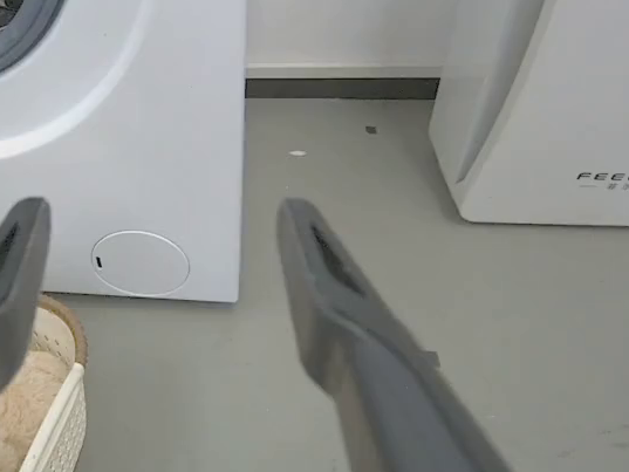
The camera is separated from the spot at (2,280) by 8.3 cm.
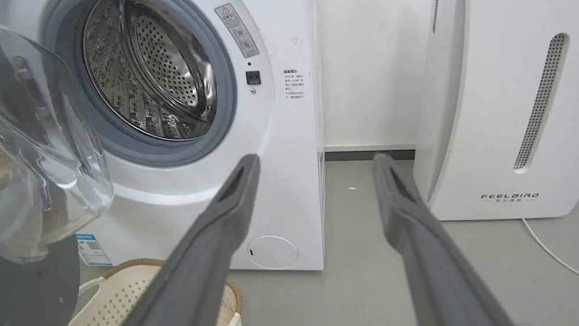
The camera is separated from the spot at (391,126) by 100.4 cm.
